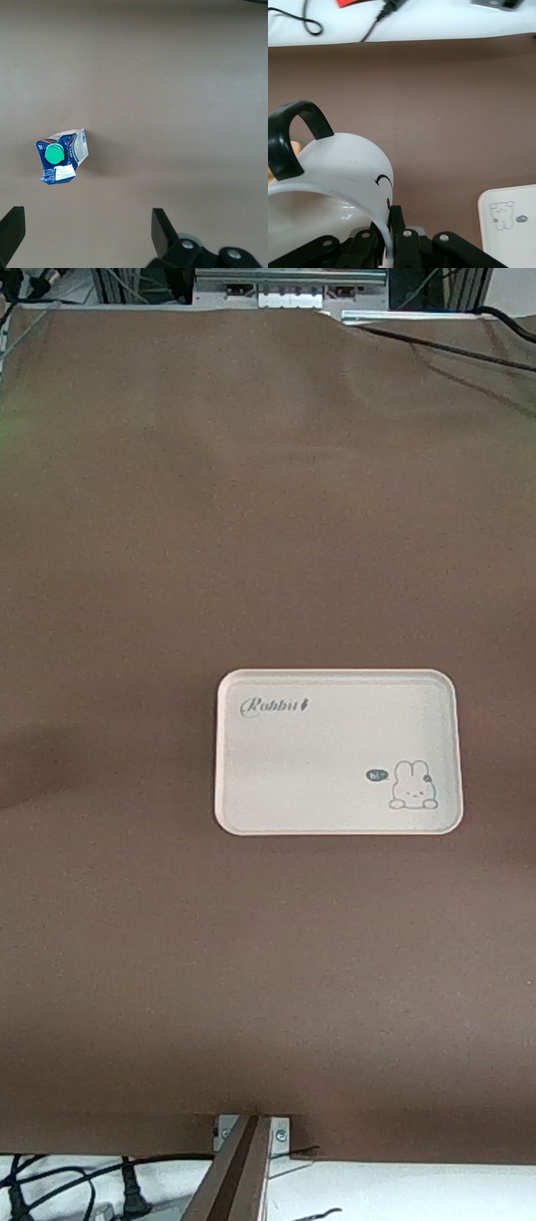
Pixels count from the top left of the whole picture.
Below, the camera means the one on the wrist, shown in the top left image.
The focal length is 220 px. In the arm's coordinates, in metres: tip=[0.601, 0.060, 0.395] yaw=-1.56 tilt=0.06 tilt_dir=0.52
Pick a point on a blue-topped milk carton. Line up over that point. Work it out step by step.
Blue-topped milk carton: at (60, 155)
Spot straight below the gripper: (103, 148)
Error right in the image ≈ -0.066 m
Error up in the image ≈ 0.014 m (measured parallel to the ground, though from here the point appears below the landing spot)
Image right, in the arm's axes = (cos(yaw), sin(yaw)) = (cos(-1.56), sin(-1.56)) = (0.011, -1.000)
Image up, in the arm's axes = (-sin(yaw), cos(yaw)) = (1.000, 0.011)
Move = error right × image right + error up × image up = -0.066 × (0.011, -1.000) + 0.014 × (1.000, 0.011) = (0.013, 0.066) m
Goal = tip + move = (0.601, 0.060) + (0.013, 0.066) = (0.614, 0.126) m
Distance to move = √(0.013² + 0.066²) = 0.067 m
Already lined up (within 0.02 m)? 0.067 ≥ 0.02, so no
